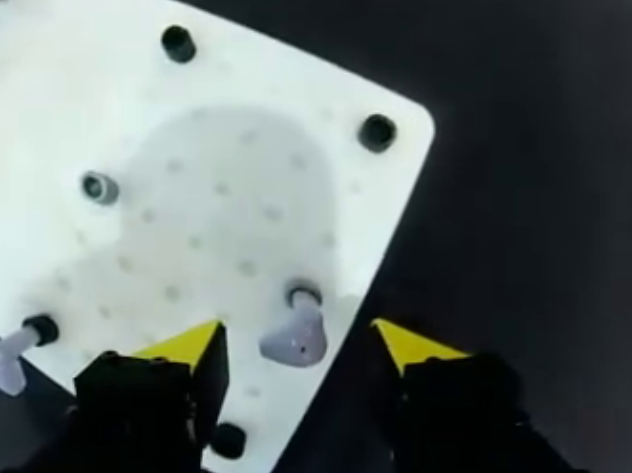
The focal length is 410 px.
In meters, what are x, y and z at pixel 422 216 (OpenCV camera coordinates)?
(0.039, -0.007, 0.146)

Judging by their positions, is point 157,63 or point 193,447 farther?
point 157,63

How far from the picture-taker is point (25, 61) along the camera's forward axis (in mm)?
130

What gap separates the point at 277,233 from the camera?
0.14 m

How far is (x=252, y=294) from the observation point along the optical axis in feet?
0.45

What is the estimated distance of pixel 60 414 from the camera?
0.13m

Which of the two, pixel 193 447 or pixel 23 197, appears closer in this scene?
pixel 193 447

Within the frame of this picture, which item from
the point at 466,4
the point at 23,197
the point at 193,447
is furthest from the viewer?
the point at 466,4

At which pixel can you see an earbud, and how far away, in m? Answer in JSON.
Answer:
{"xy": [291, 336], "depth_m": 0.105}

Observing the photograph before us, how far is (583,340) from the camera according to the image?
150 millimetres

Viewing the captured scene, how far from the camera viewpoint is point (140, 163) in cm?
13.4

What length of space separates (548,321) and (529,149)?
0.07m

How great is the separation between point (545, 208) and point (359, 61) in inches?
3.85

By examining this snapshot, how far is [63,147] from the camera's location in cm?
13.1

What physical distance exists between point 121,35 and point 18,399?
0.538 ft

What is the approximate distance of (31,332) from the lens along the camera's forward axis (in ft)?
0.38

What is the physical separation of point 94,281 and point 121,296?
1.2 centimetres

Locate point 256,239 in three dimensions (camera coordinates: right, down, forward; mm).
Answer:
(-20, 1, 136)
